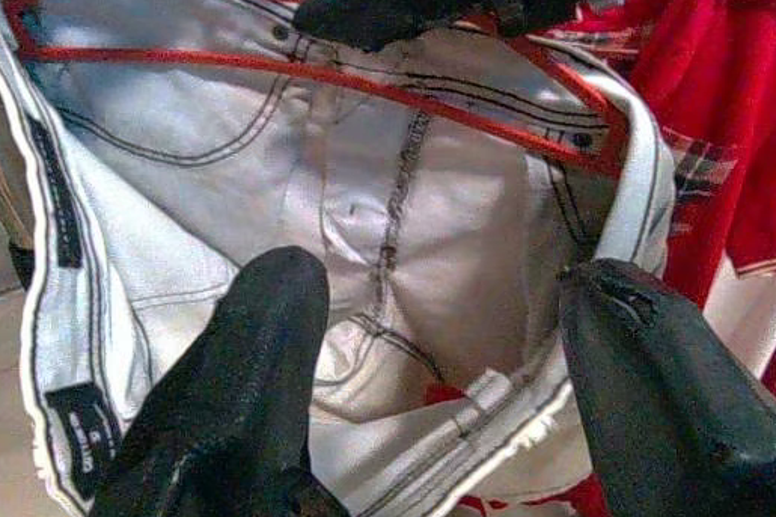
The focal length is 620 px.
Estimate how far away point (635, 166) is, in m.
0.235
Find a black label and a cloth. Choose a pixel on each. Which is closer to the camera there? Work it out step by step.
Black label: at (64, 213), depth ≈ 20.3 cm
Cloth: at (171, 172), depth ≈ 35.5 cm
Comparison: 20.3 < 35.5
Closer to the camera: black label
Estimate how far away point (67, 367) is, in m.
0.191
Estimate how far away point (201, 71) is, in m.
0.319
